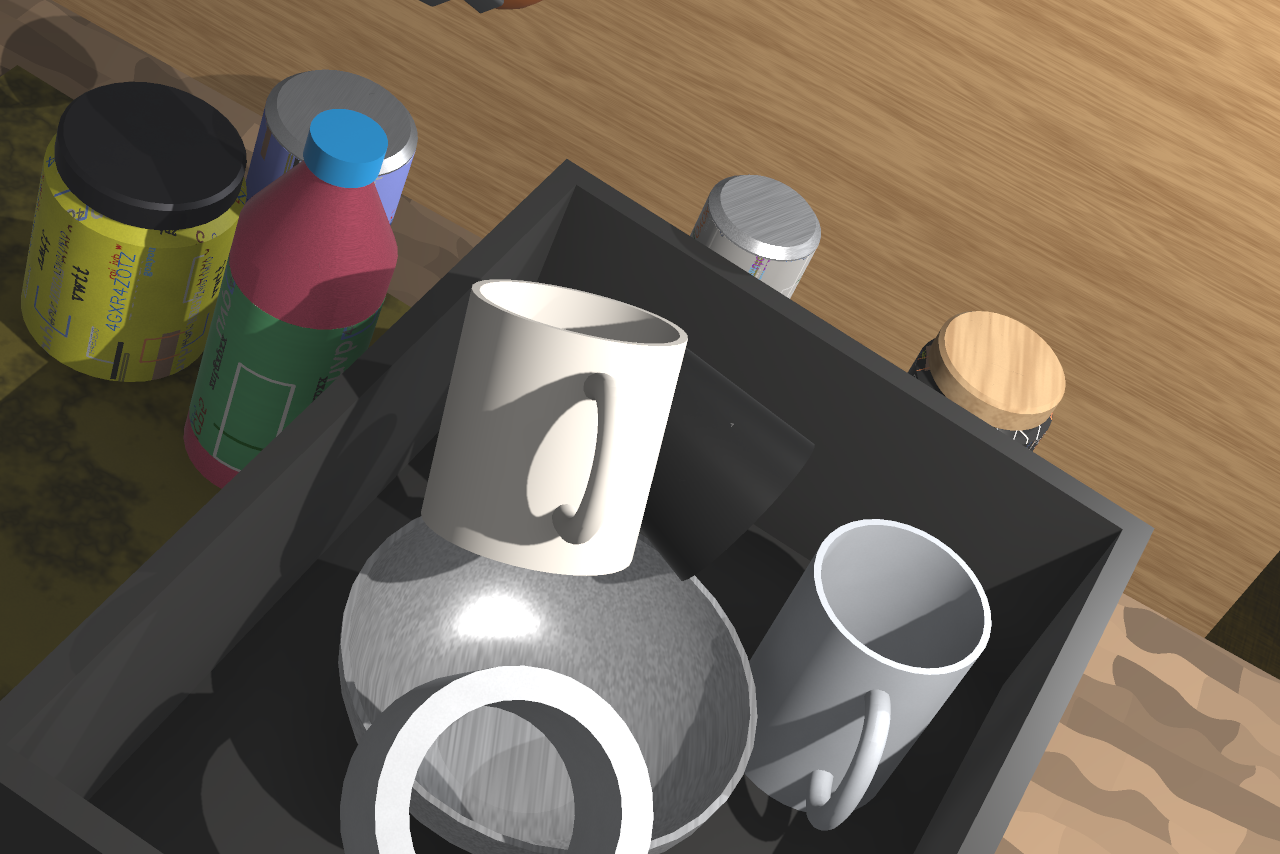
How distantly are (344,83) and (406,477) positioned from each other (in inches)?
6.86

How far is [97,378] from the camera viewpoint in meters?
0.94

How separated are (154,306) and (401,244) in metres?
0.18

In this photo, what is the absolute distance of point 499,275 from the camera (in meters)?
0.91

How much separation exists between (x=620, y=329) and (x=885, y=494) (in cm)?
18.2

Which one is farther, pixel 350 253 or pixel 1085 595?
pixel 1085 595

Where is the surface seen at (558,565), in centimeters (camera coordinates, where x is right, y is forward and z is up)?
(-3.0, 78.3, -5.0)

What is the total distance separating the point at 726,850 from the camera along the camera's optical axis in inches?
34.66

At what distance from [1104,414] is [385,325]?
1.919 feet

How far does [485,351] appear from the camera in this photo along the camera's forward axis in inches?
30.52

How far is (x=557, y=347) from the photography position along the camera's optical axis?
762 millimetres

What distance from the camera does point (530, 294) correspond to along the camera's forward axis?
0.83 meters

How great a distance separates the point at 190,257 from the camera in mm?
891

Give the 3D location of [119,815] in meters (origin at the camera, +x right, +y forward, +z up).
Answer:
(-0.194, 0.803, -0.145)

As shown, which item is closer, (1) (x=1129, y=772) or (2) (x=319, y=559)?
(2) (x=319, y=559)

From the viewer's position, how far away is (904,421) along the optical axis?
93.0 cm

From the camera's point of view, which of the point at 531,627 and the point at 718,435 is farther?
the point at 531,627
